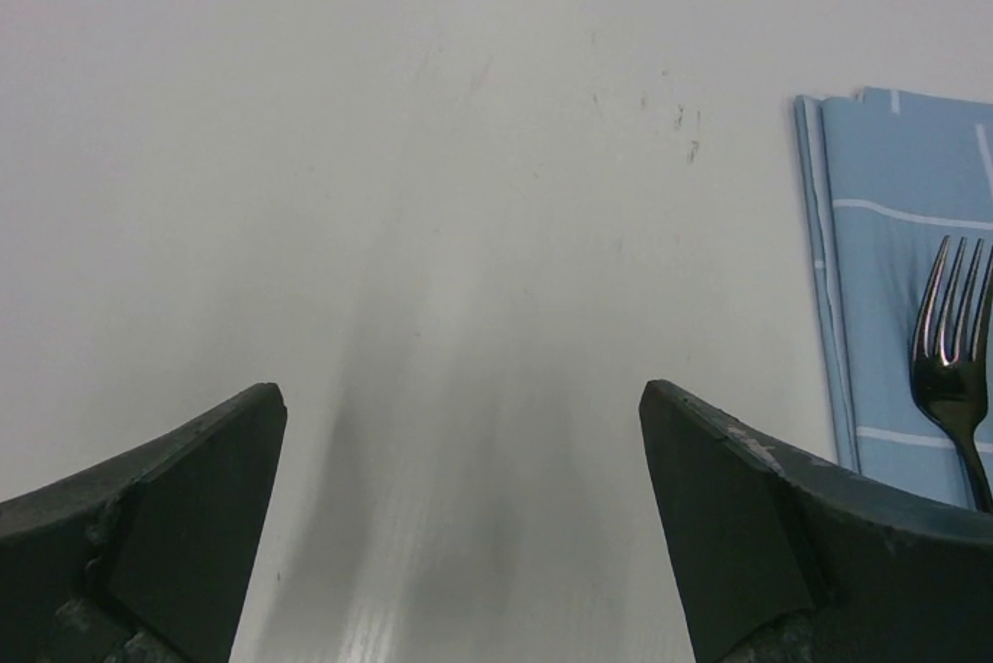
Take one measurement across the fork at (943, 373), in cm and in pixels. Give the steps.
Actual size ≈ 2.4 cm
Opposite edges: (909, 373), (986, 375)
Size in pixels = sqrt((986 - 909)^2 + (375 - 373)^2) = 77 px
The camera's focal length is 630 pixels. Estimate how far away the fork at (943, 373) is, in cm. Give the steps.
Distance = focal length * actual size / size in pixels = 630 * 2.4 / 77 = 19.6 cm
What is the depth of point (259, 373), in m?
0.20
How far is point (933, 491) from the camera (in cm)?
18.7
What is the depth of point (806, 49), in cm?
25.5
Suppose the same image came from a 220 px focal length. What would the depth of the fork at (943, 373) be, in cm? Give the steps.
Distance = focal length * actual size / size in pixels = 220 * 2.4 / 77 = 6.9 cm
